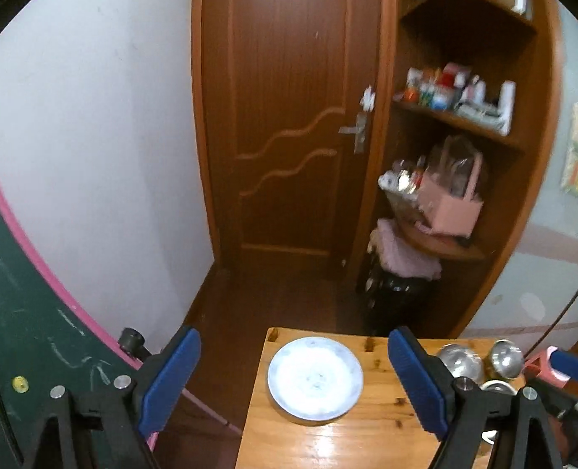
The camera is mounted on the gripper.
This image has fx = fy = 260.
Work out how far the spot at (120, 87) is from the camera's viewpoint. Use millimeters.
609 mm
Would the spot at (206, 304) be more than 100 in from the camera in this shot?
no
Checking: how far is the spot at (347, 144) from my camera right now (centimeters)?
116 cm
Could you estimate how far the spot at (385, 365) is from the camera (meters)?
0.47 m
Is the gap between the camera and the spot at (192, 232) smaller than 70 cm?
no
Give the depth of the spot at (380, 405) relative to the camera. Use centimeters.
39 cm
